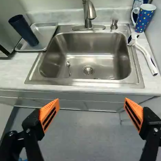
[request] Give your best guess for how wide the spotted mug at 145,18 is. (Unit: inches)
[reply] 5.3
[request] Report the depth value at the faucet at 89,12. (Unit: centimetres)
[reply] 38.7
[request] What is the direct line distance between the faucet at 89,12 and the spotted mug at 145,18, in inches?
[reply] 14.1
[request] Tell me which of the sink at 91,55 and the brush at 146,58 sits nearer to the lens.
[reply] brush
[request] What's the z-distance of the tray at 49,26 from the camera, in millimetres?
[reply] 686
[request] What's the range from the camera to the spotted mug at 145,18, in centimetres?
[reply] 49.1
